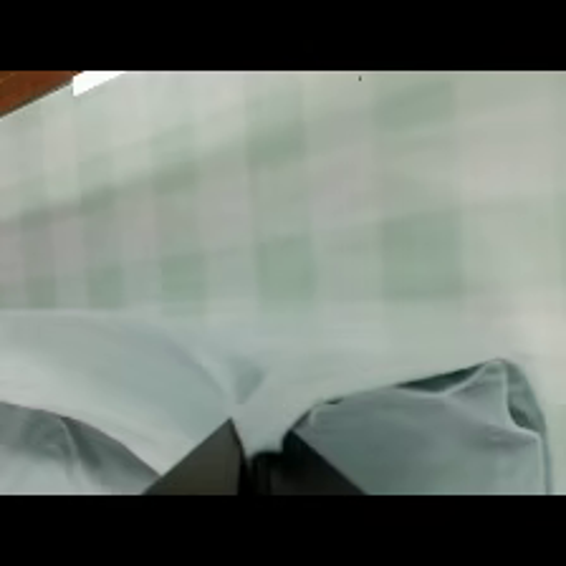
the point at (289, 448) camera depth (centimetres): 16
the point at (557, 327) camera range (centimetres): 26
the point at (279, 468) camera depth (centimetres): 15
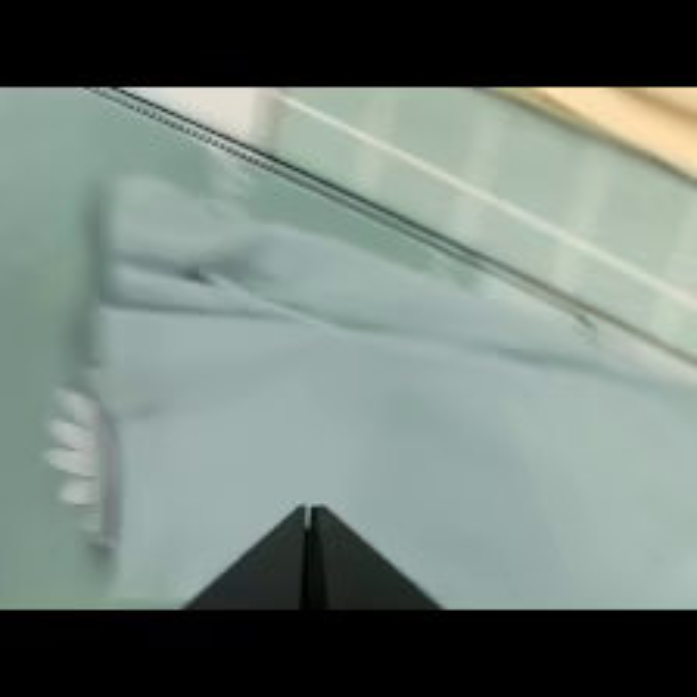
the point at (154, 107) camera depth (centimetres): 45
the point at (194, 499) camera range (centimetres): 46
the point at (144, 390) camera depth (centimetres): 46
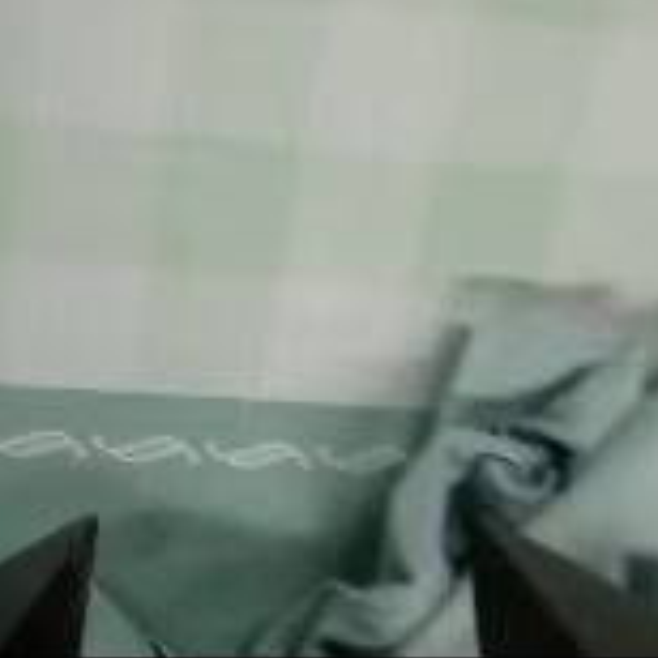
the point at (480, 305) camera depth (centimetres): 28
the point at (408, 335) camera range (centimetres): 28
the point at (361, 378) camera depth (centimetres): 29
